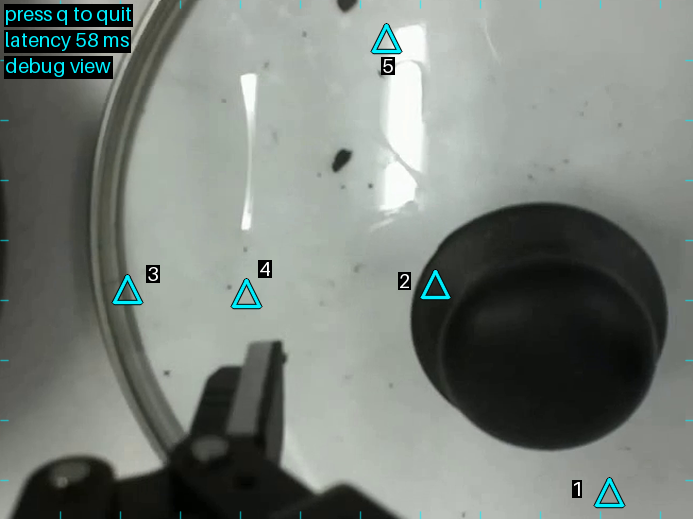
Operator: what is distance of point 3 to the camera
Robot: 9.8 inches
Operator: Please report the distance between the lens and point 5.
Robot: 8.4 inches
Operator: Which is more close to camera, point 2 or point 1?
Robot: Point 2
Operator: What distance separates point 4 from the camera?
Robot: 9.6 inches
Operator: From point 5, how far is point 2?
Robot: 2.7 inches
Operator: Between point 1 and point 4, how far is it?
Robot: 5.2 inches
